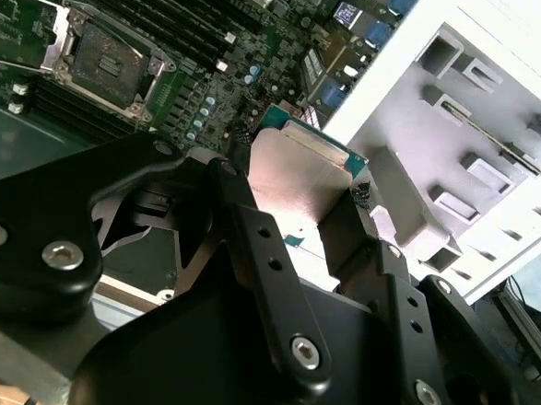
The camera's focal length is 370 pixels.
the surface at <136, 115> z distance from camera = 34.5 centimeters.
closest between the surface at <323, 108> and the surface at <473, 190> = The surface at <323, 108>.
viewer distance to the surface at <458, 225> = 43.3 centimeters.
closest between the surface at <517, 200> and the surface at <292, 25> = The surface at <292, 25>.
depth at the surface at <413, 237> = 26.8 centimeters.
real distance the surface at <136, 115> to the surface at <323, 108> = 19.8 centimeters.
